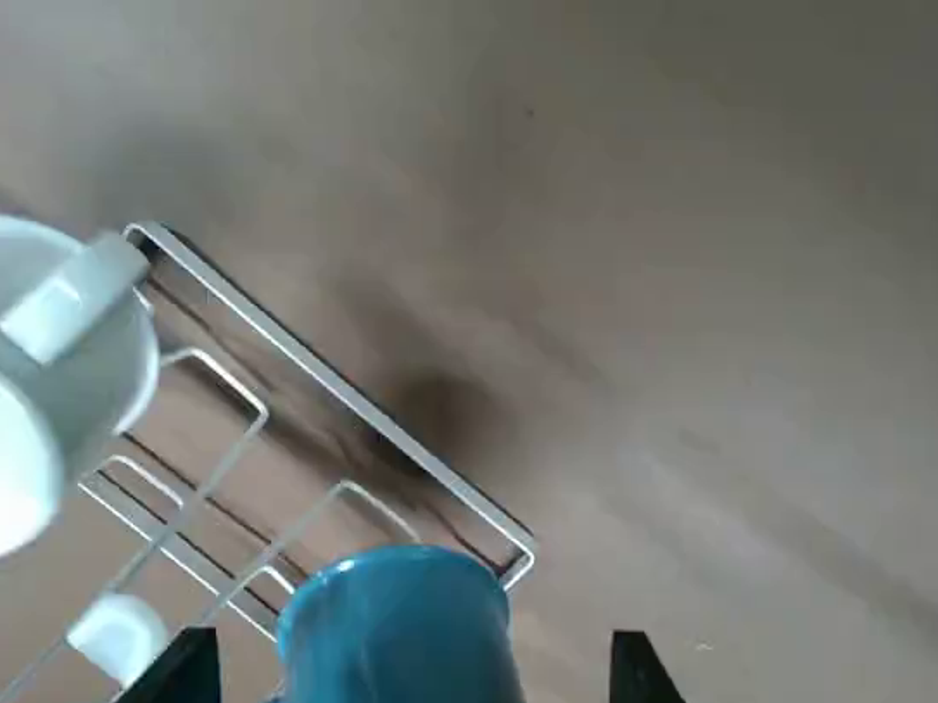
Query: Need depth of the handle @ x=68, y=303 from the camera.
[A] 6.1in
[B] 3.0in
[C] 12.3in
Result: A
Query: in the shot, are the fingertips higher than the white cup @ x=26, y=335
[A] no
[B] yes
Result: A
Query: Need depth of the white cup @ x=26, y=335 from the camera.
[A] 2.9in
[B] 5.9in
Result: B
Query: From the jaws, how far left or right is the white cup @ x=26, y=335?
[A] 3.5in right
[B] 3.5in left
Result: B
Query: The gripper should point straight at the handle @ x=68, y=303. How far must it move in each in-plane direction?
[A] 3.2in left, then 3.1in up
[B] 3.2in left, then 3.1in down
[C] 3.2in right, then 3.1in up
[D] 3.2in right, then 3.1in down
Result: A
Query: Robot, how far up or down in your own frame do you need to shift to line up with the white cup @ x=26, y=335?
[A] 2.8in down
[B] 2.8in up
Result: B
